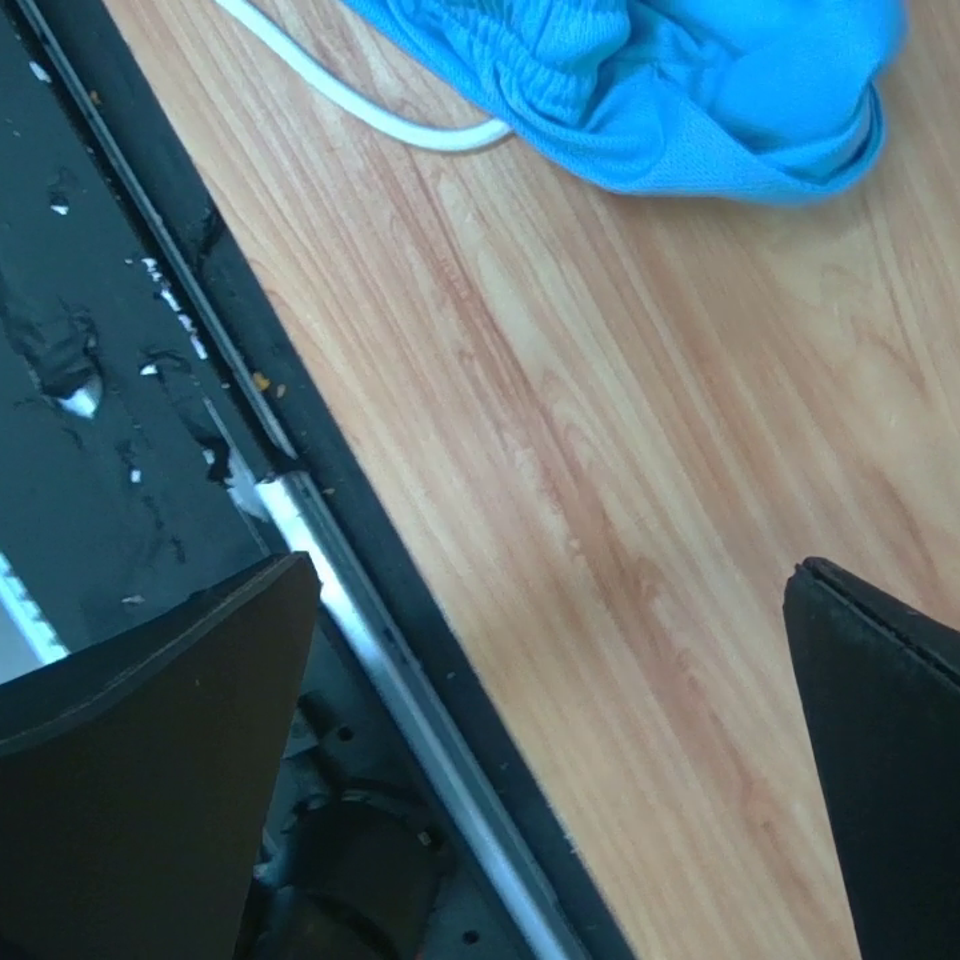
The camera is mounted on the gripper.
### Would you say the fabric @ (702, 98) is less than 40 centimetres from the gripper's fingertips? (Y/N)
Y

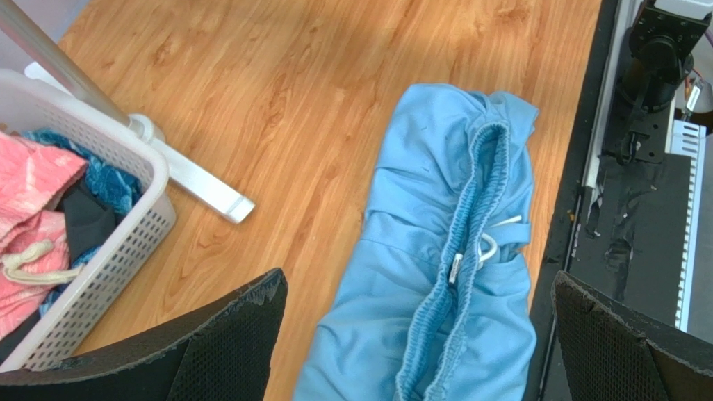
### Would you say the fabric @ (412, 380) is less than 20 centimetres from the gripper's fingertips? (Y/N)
N

